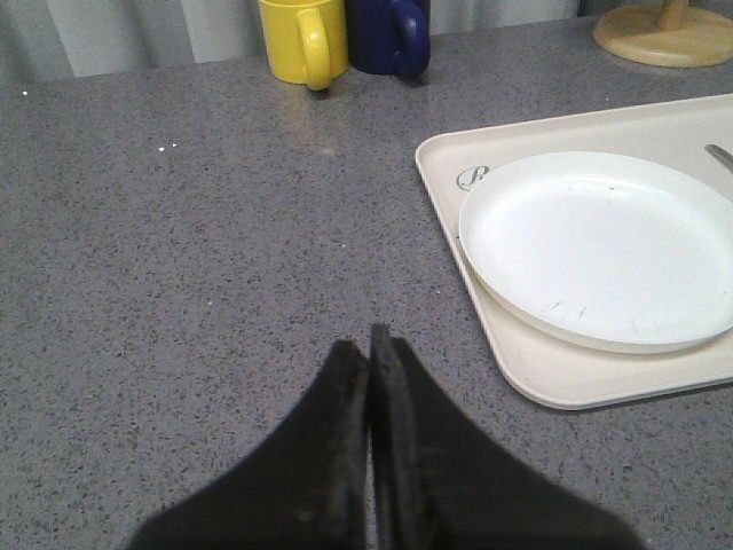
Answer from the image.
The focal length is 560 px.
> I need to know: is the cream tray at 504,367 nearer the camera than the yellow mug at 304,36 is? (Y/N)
Y.
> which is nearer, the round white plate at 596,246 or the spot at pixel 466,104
The round white plate at 596,246.
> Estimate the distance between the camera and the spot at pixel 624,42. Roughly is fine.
594 millimeters.
